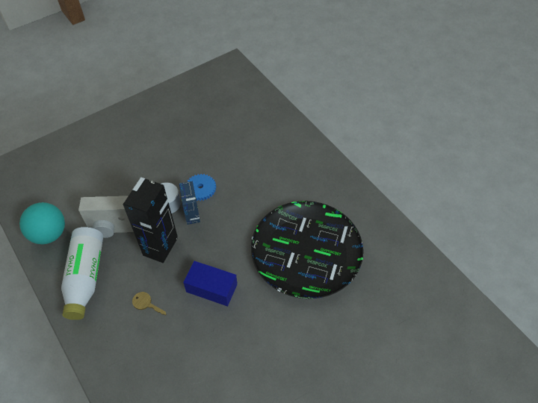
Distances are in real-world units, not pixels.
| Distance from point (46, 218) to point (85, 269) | 0.108 m |
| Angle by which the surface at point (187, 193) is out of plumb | 90 deg |
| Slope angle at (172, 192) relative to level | 0 deg |
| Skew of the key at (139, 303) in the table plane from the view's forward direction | 77 deg |
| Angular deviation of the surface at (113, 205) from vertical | 88 deg |
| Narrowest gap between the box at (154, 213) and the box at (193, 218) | 0.028 m |
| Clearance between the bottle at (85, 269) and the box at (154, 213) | 0.062 m |
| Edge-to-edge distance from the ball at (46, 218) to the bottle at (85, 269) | 0.019 m |
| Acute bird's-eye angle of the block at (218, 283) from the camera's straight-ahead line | 70 deg |
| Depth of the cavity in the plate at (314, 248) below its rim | 0.015 m |
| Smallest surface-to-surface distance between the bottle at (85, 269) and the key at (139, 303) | 0.057 m |
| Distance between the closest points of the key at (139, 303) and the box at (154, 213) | 0.056 m |
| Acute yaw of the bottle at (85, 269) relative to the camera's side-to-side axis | 88 deg |
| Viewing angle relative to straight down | 35 deg |
